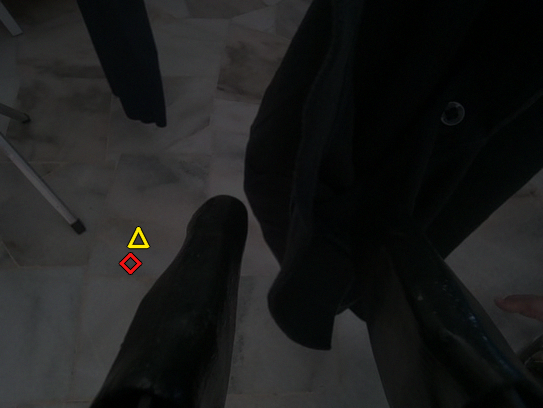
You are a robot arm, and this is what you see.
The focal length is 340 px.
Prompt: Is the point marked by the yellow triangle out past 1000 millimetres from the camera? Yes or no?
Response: No.

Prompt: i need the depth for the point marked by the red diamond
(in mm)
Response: 805 millimetres.

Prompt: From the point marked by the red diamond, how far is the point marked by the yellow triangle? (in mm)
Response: 67 millimetres.

